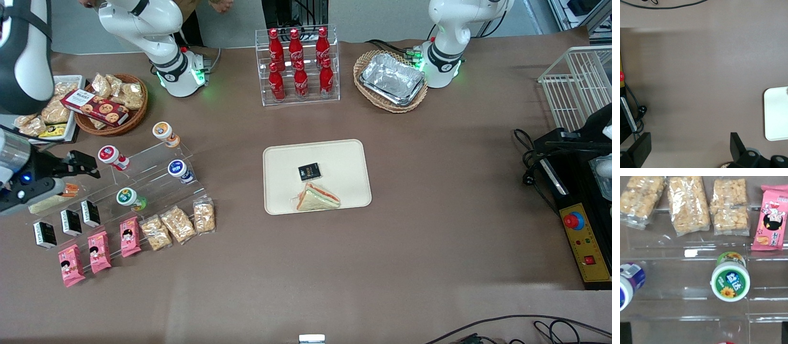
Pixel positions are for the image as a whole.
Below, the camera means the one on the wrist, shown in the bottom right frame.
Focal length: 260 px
The z-distance from the camera to the spot at [733, 211] is 45 cm.
Along the camera's viewing axis, the spot at [767, 204] is 43 cm out.
The spot at [633, 291] lies at roughly 40 cm from the camera.
The range from the camera to the spot at [719, 227] is 46 cm.
Measured in 3D, the distance from the spot at [664, 265] to the spot at [719, 227] is 16 cm.
